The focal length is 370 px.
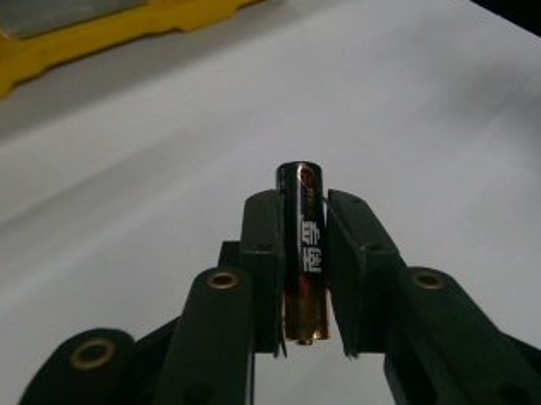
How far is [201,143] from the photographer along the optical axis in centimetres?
24.1

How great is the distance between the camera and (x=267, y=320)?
74 mm

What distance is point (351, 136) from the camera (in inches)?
10.49

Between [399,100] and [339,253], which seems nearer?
[339,253]

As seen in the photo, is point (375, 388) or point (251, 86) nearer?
point (375, 388)

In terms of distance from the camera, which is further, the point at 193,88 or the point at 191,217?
the point at 193,88

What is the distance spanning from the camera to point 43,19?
0.234m

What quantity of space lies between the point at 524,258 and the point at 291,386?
168 millimetres

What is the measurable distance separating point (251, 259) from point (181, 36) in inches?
11.08

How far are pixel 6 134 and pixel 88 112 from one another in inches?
1.92

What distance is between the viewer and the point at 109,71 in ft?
0.864

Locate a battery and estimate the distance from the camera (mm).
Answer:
(303, 253), 85 mm

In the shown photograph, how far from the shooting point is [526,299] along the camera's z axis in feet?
0.710

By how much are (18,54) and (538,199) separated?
1.171 ft

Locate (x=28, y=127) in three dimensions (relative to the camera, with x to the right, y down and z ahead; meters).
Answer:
(-0.149, -0.046, 0.225)

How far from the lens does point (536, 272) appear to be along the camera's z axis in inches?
9.00

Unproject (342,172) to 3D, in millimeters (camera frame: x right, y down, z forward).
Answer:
(47, -20, 246)

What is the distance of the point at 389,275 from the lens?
7.4cm
